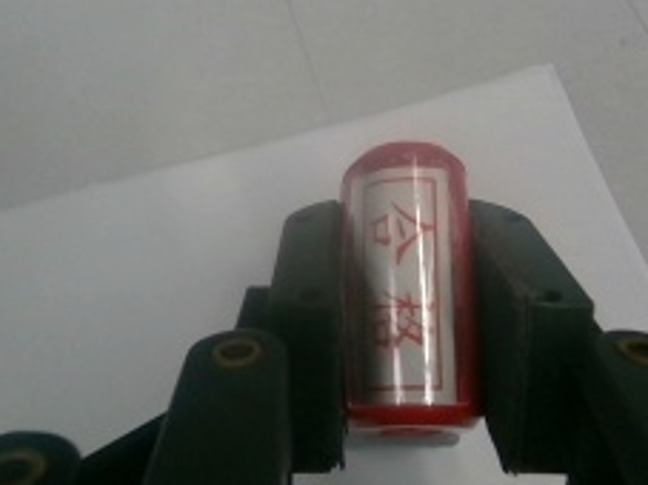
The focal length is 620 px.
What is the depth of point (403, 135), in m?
0.152
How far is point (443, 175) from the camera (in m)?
0.098
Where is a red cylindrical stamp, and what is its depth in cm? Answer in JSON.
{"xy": [409, 283], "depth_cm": 9.1}
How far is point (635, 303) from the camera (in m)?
0.138
